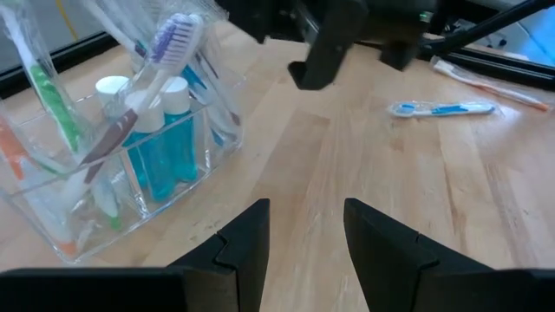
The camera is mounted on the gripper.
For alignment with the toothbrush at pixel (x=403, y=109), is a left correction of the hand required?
No
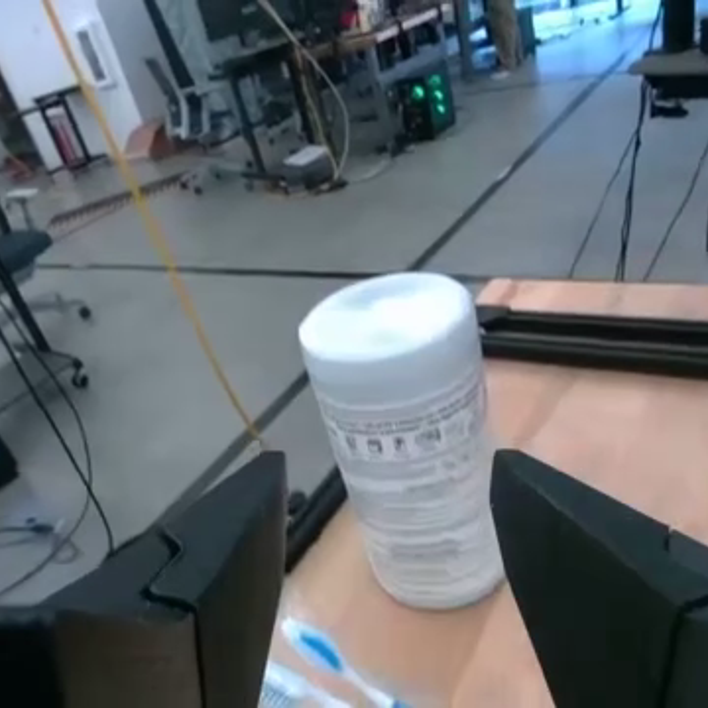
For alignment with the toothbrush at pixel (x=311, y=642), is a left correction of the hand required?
Yes
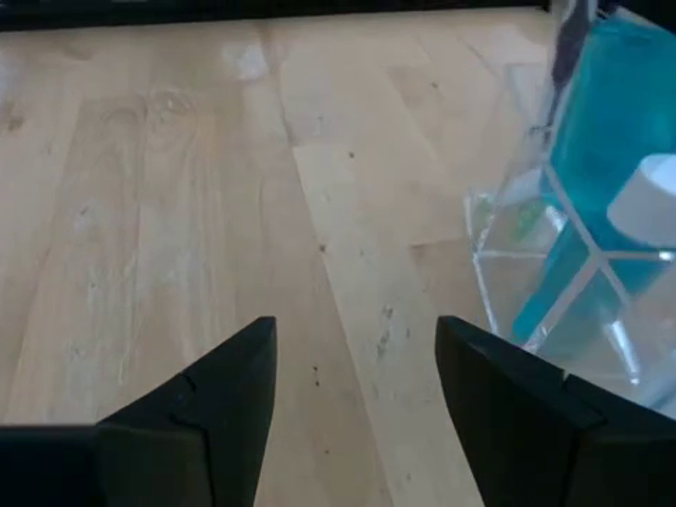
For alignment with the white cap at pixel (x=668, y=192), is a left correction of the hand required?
No
